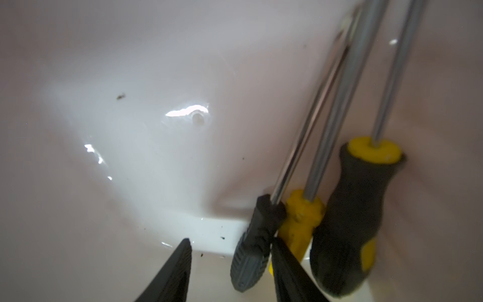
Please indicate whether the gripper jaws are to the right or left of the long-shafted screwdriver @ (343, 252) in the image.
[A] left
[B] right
A
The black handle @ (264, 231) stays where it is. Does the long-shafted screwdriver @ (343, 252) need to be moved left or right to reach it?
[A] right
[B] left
B
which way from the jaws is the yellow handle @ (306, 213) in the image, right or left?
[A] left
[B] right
B
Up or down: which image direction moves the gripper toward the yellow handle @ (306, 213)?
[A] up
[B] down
A
